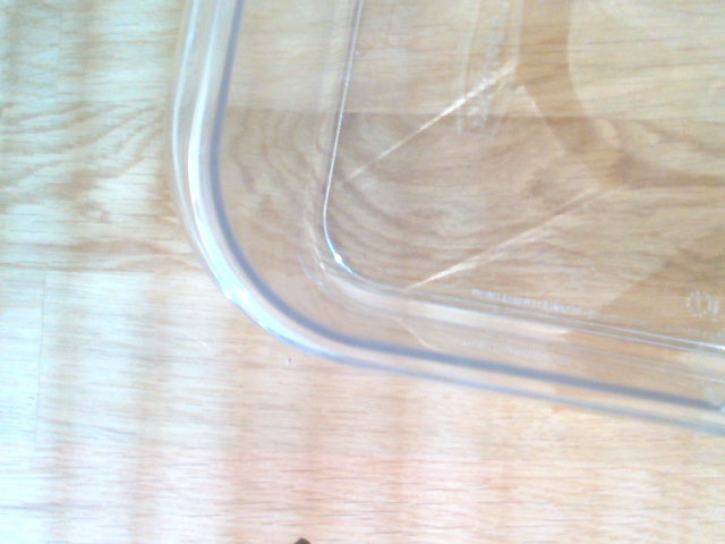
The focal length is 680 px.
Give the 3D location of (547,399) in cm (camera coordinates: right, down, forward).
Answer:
(5.7, 4.2, 21.5)

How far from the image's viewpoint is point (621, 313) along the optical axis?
214 millimetres

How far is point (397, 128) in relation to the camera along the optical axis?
0.22m

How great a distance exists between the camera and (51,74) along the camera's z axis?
0.722 feet

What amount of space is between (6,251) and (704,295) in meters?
0.22

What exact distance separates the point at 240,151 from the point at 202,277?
4.2 cm

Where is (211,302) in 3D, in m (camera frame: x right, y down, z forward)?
(-0.049, 0.012, 0.219)

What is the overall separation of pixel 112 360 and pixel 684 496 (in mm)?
183

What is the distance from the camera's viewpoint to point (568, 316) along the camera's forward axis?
21.5 centimetres

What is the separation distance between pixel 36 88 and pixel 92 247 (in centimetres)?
5.3

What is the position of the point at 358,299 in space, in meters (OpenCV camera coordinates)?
(-0.002, 0.011, 0.217)

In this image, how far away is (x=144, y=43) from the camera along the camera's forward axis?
0.22m

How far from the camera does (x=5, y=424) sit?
8.71 inches

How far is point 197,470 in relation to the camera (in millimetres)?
219

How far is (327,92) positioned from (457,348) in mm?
91

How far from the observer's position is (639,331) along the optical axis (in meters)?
0.21

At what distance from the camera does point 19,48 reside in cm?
22.0

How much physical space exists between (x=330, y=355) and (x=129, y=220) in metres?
0.08
